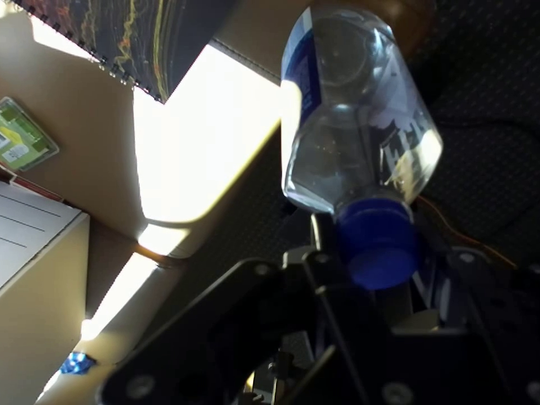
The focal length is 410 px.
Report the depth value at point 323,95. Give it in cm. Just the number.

18.5

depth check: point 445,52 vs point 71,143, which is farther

point 445,52

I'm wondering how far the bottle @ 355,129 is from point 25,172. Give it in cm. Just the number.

72.1

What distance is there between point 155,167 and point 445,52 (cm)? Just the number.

70.7

